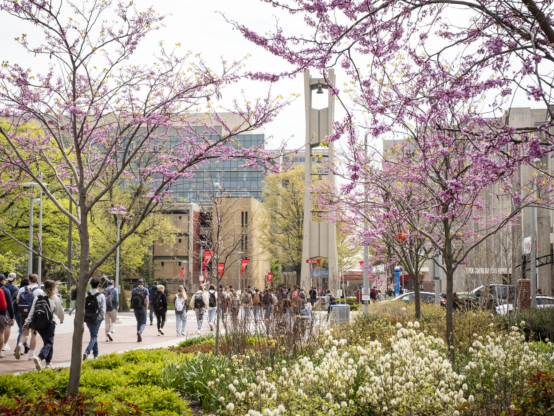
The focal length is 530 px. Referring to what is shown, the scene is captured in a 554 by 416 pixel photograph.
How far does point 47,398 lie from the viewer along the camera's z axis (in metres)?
5.84

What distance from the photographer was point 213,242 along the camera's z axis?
40.7ft

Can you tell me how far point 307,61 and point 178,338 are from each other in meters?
13.3

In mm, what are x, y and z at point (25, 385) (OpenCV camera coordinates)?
(-3305, 2322, 6947)

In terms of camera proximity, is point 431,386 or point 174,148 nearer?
point 431,386

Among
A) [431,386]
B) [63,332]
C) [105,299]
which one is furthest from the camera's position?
[63,332]

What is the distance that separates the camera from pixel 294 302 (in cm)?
979

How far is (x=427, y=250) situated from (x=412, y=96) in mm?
10382

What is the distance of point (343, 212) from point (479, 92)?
12.1 m

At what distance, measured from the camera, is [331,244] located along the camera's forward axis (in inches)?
1678

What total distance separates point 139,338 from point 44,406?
11.5m

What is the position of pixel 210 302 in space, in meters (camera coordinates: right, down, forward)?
(-2.38, 3.41, 19.16)

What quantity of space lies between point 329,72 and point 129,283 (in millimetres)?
31694

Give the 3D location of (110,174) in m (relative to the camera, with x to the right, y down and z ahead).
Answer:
(-11.29, -2.25, 35.91)

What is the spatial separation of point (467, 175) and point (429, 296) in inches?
852

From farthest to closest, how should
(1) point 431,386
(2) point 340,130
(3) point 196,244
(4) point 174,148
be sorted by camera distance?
1. (3) point 196,244
2. (4) point 174,148
3. (2) point 340,130
4. (1) point 431,386

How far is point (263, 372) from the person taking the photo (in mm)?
5702

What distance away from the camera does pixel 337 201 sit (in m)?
11.7

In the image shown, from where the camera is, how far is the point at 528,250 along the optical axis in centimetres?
2030

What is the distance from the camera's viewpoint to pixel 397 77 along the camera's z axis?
10896 millimetres

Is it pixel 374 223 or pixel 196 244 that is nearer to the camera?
pixel 374 223

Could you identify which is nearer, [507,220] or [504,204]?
[507,220]

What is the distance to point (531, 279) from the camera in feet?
61.3
